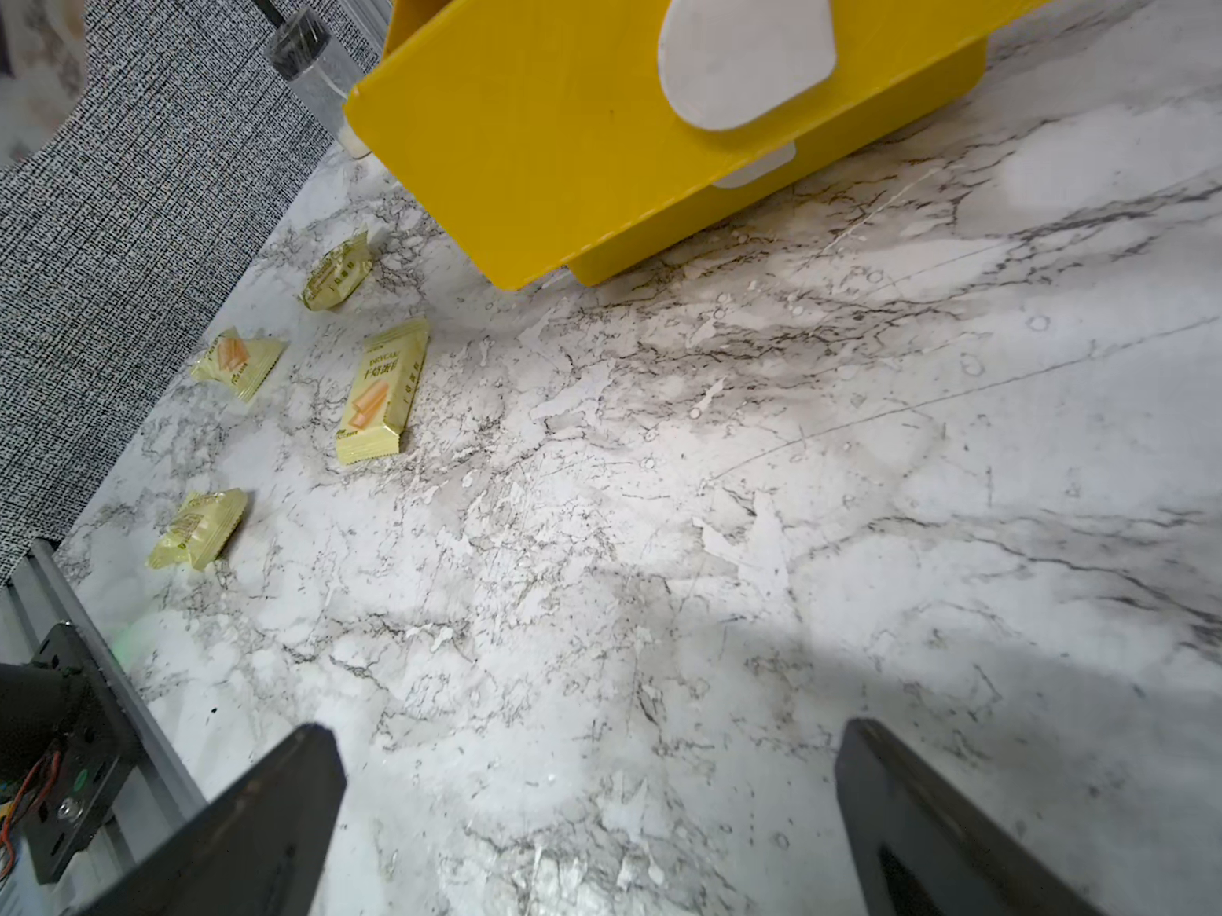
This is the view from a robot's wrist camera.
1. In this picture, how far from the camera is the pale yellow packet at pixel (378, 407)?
31.9cm.
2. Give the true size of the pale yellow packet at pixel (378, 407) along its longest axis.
9.0cm.
